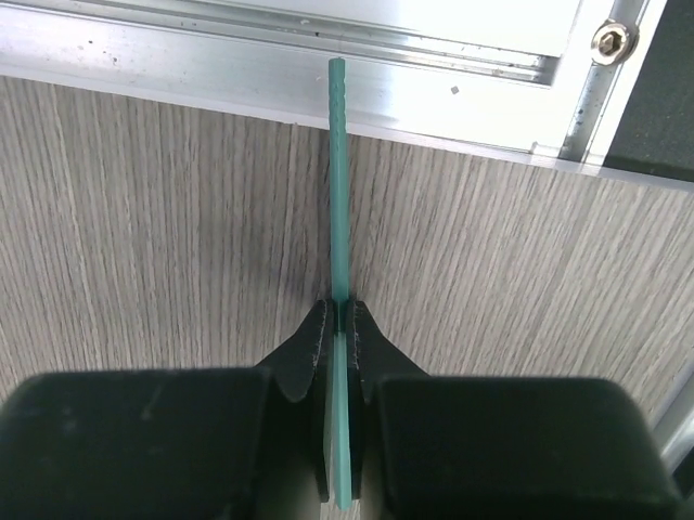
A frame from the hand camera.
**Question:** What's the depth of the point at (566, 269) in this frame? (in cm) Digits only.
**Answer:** 14.1

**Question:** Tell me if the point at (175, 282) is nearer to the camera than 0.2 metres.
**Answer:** Yes.

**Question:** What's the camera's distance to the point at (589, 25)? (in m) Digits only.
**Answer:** 0.123

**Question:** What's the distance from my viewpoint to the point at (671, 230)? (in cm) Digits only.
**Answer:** 13.4

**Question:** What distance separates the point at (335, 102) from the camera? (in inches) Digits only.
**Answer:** 4.7

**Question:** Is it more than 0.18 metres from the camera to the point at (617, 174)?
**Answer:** No.

